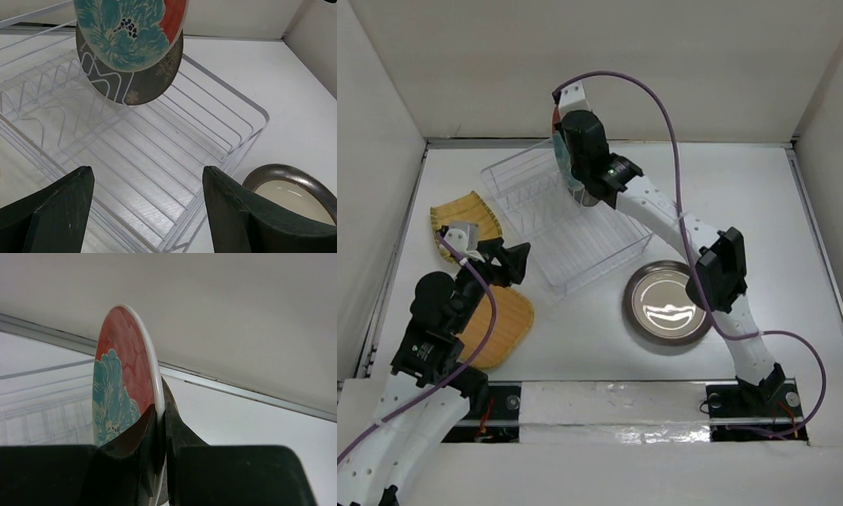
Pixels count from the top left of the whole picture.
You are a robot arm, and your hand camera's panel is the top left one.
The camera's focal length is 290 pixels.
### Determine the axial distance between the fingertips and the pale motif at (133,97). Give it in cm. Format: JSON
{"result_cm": 28.8}

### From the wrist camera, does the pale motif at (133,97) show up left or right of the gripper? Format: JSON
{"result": "left"}

